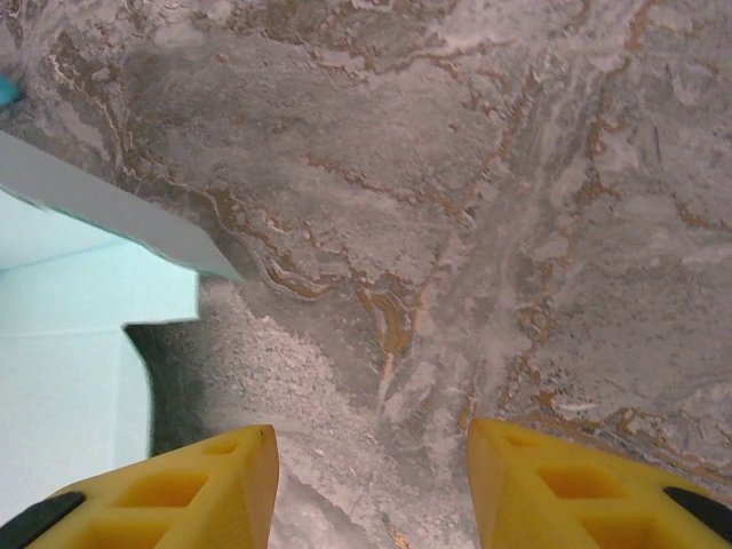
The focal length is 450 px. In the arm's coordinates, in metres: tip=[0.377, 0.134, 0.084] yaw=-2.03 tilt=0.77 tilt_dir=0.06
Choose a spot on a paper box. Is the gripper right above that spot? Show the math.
Paper box: at (69, 332)
Where the gripper would land: (455, 413)
Offset right in the image ≈ -0.185 m
Offset up in the image ≈ 0.037 m
Image right, in the arm's axes = (cos(yaw), sin(yaw)) = (cos(-2.03), sin(-2.03)) = (-0.443, -0.896)
Image up, in the arm's axes = (-sin(yaw), cos(yaw)) = (0.896, -0.443)
Move = offset right × image right + offset up × image up = -0.185 × (-0.443, -0.896) + 0.037 × (0.896, -0.443) = (0.115, 0.149) m
Goal = tip + move = (0.377, 0.134) + (0.115, 0.149) = (0.492, 0.283) m
Length of the move = √(0.115² + 0.149²) = 0.188 m
Lined up (within 0.02 m)? 0.188 ≥ 0.02, so no
